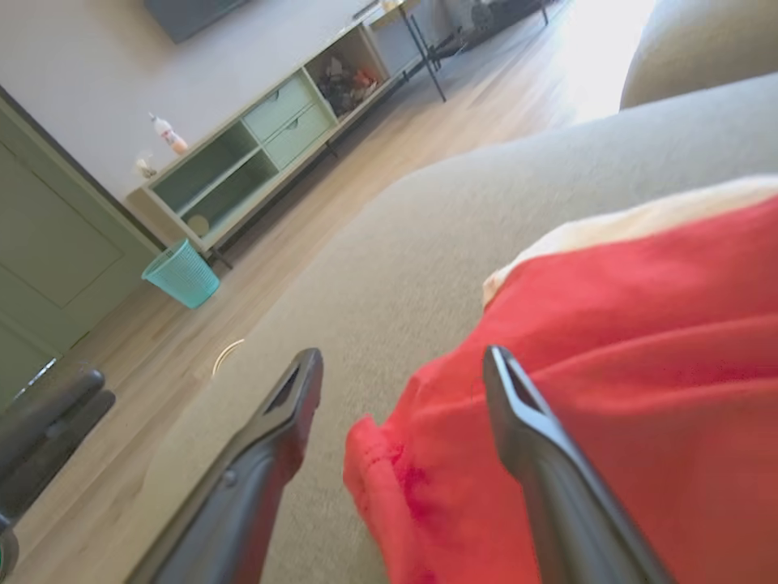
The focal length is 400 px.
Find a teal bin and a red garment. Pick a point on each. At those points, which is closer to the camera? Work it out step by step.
Teal bin: pixel (182, 274), depth ≈ 182.5 cm
Red garment: pixel (687, 364), depth ≈ 8.7 cm
Comparison: 8.7 < 182.5
Closer to the camera: red garment
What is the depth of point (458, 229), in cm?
30.8
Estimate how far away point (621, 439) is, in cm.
8.9
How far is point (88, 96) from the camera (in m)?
1.897
